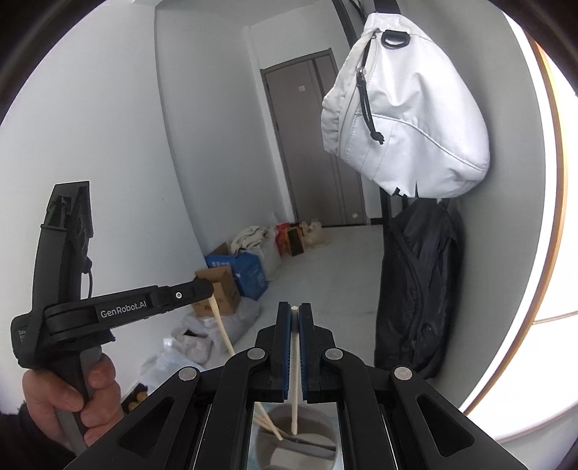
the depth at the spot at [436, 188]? Approximately 24.3 cm
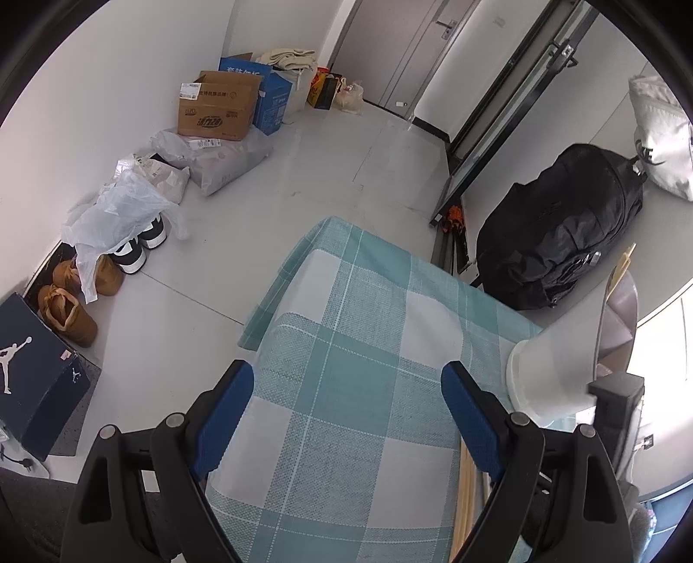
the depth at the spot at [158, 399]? Approximately 44.9 cm
